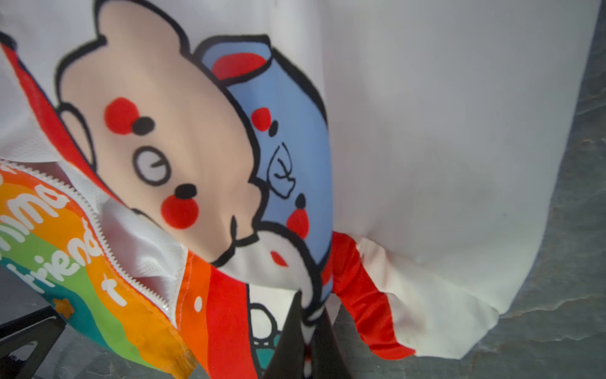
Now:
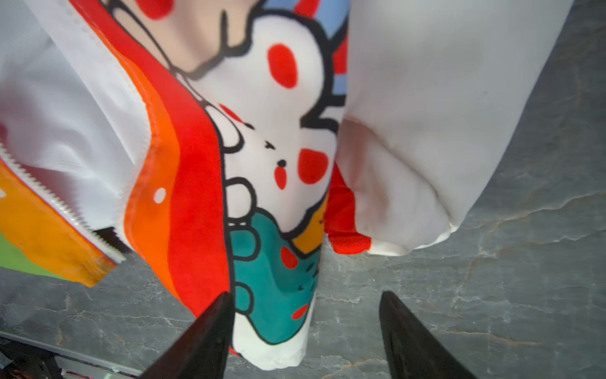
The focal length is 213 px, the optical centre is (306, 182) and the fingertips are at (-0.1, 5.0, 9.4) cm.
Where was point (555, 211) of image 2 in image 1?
[550, 312]
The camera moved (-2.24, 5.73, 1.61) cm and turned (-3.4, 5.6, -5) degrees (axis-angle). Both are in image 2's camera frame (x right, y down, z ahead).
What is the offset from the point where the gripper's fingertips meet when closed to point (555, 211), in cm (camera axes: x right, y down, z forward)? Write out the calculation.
Match in image 1: (550, 312)
Lens distortion: small
With the camera's turn undone = (550, 312) rotated by (3.4, -5.6, 5) degrees = (490, 301)
Disparity in y = 301 − 211 = 90 px
Pixels from centre = 301 − 182 = 119 px
Depth = (focal length × move down − pixels from centre × move ahead) / disparity = (213 × 5.73 − 119 × 1.61) / 90 = (1220.49 − 191.59) / 90 = 1028.9 / 90 = 11.4 cm
Right of the camera = (x − centre x) × depth / focal length = (555 − 306) × 11.4 / 213 = 13.3 cm
Down from the camera = (y − centre y) × depth / focal length = (211 − 182) × 11.4 / 213 = 1.6 cm
Offset = (right, down, depth) − fingertips = (13.3, 1.6, 11.4) − (-0.1, 5.0, 9.4) = (13.4, -3.4, 2.0) cm
Between the fingers? no
